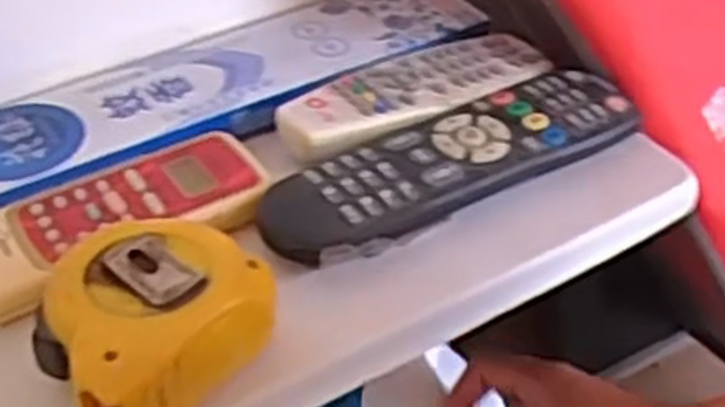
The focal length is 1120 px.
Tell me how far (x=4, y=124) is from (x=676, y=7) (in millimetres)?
327

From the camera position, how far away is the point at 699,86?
1.843 feet

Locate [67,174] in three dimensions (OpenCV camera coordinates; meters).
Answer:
(-0.127, -0.012, 0.477)

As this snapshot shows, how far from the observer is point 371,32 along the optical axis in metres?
0.57

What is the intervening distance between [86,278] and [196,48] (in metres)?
0.18

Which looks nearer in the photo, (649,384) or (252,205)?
(252,205)

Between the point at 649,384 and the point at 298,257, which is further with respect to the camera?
the point at 649,384

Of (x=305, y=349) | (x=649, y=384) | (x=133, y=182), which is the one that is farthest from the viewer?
(x=649, y=384)

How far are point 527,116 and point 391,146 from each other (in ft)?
0.21

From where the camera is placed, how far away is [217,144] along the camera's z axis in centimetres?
49.9

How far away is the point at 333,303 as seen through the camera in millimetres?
446

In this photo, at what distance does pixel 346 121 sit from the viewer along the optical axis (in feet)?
1.64

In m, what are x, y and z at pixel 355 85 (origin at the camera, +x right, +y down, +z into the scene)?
(-0.004, -0.056, 0.528)

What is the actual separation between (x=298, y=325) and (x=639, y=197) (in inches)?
6.72

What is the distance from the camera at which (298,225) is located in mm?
452

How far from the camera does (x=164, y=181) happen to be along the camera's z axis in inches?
18.87

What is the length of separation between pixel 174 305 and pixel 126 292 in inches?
0.71

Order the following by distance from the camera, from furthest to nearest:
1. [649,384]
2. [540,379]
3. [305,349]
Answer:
[649,384]
[540,379]
[305,349]

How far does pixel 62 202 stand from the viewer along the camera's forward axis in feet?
1.54

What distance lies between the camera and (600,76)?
542 mm

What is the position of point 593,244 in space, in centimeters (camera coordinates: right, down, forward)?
(9.9, 1.7, 48.3)

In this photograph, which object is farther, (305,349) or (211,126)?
(211,126)

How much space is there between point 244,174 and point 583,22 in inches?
7.13
